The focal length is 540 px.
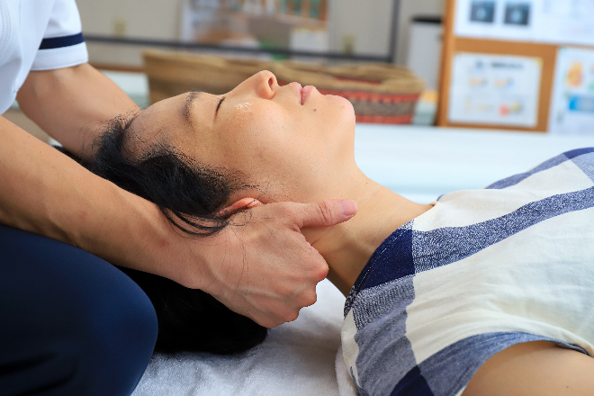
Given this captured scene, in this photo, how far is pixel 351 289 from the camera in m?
0.94

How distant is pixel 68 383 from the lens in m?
0.70

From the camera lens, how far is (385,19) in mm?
4070

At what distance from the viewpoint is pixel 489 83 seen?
287 cm

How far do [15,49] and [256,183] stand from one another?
543 millimetres

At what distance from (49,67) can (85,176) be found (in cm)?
72

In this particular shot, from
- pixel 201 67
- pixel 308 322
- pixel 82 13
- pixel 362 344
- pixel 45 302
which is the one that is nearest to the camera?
pixel 45 302

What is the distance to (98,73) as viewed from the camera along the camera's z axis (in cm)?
145

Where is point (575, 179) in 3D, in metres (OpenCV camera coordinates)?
(0.53, -0.04, 1.04)

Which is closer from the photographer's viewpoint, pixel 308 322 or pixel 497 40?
pixel 308 322

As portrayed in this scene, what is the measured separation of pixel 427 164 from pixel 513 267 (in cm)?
122

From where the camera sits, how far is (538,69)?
2877mm

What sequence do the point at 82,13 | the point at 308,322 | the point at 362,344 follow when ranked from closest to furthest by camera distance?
the point at 362,344 < the point at 308,322 < the point at 82,13

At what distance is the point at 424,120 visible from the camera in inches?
123

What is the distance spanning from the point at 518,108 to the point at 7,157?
275 centimetres

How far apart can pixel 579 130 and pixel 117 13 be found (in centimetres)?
314

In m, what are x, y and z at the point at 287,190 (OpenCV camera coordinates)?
(-0.02, -0.01, 0.95)

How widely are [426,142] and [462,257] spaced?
156cm

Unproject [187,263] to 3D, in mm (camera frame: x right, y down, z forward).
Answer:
(-162, 97, 803)

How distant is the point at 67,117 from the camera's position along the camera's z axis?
1356 mm

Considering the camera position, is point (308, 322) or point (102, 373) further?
point (308, 322)

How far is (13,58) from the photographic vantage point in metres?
1.07

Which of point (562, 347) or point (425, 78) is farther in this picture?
point (425, 78)
